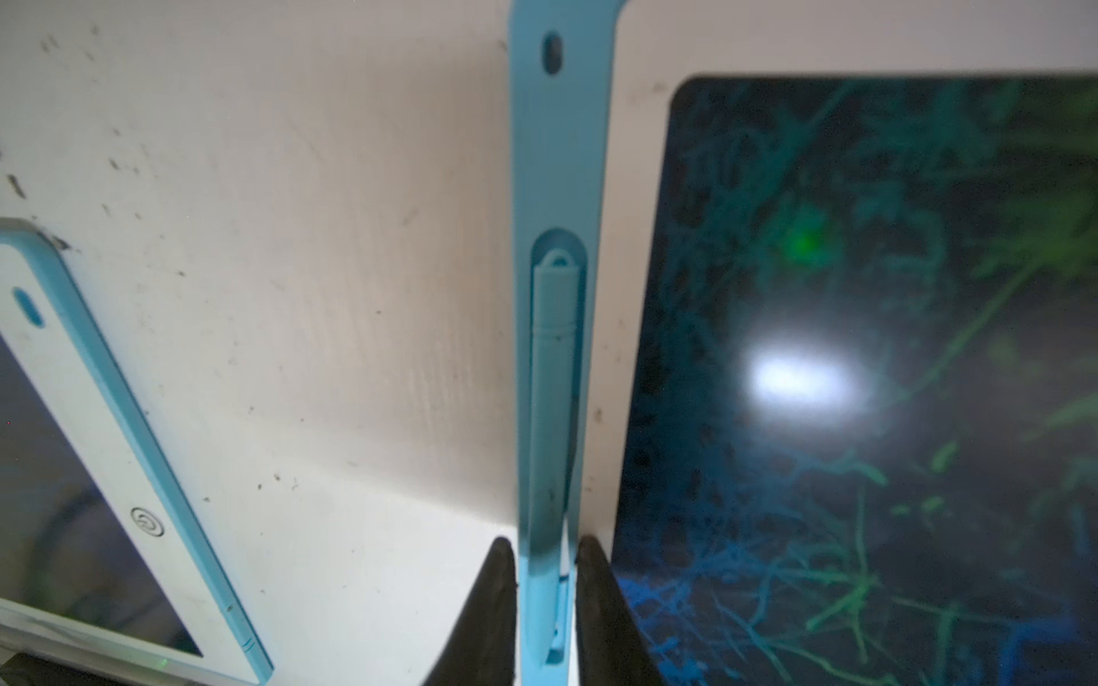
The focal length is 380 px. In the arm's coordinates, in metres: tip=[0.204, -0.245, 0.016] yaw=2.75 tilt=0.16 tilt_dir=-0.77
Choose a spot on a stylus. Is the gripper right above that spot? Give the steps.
Stylus: at (550, 417)
Spot straight below the gripper: (549, 550)
Gap right in the image ≈ 0.001 m
Gap up in the image ≈ 0.037 m
Image right, in the arm's axes = (cos(yaw), sin(yaw)) = (cos(2.75), sin(2.75)) = (-0.924, 0.382)
Image up, in the arm's axes = (-sin(yaw), cos(yaw)) = (-0.382, -0.924)
Move = gap right · image right + gap up · image up = 0.001 · (-0.924, 0.382) + 0.037 · (-0.382, -0.924) = (-0.015, -0.034) m
New position = tip + move = (0.204, -0.245) + (-0.015, -0.034) = (0.189, -0.279) m
Length of the move = √((-0.015)² + (-0.034)²) = 0.037 m
Lined up (within 0.02 m)? 0.037 ≥ 0.02, so no
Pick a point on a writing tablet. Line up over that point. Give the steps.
Writing tablet: at (562, 150)
Spot straight below the gripper: (549, 550)
Gap right in the image ≈ 0.002 m
Gap up in the image ≈ 0.086 m
Image right, in the arm's axes = (cos(yaw), sin(yaw)) = (cos(2.75), sin(2.75)) = (-0.924, 0.382)
Image up, in the arm's axes = (-sin(yaw), cos(yaw)) = (-0.382, -0.924)
Move = gap right · image right + gap up · image up = 0.002 · (-0.924, 0.382) + 0.086 · (-0.382, -0.924) = (-0.035, -0.079) m
New position = tip + move = (0.204, -0.245) + (-0.035, -0.079) = (0.169, -0.324) m
Length of the move = √((-0.035)² + (-0.079)²) = 0.086 m
Lined up to begin with (within 0.02 m)? 0.086 ≥ 0.02, so no
